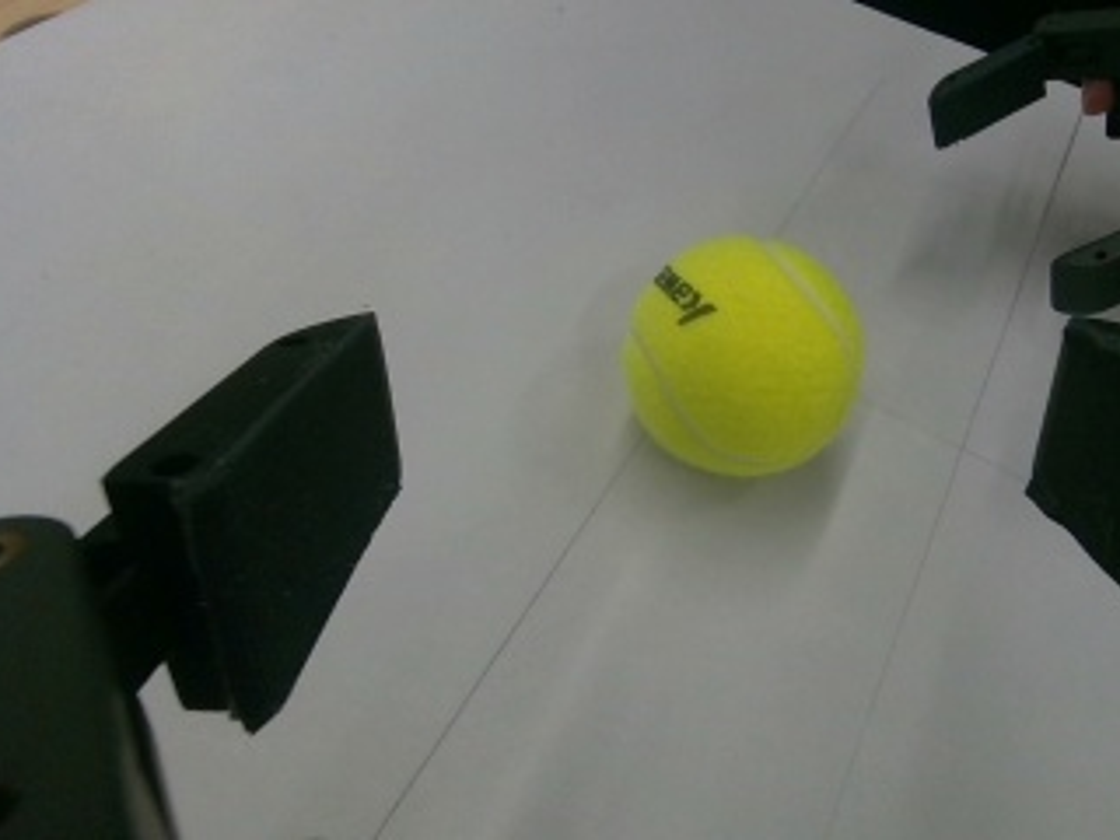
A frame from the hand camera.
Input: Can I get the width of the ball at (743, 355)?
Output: About 61 millimeters.
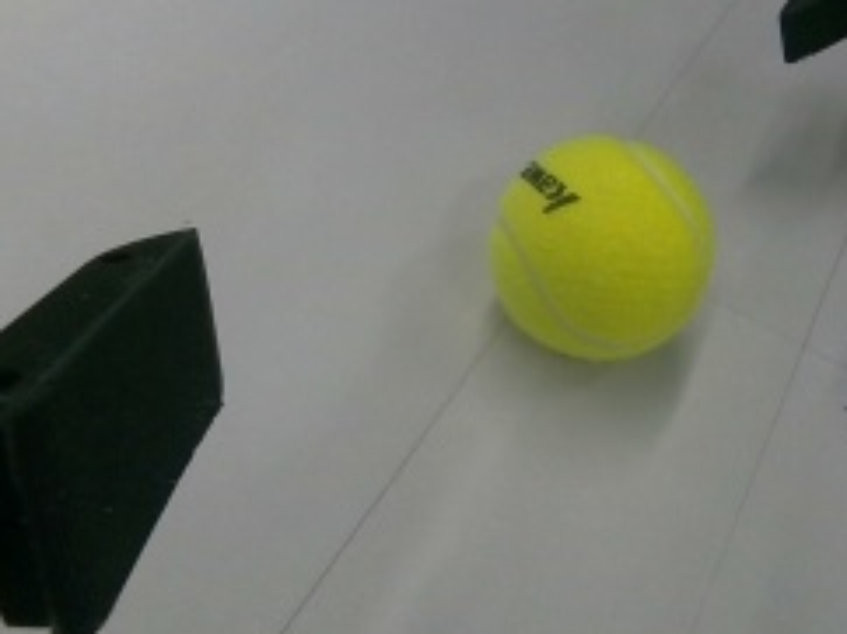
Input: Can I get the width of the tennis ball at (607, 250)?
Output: About 63 millimeters.
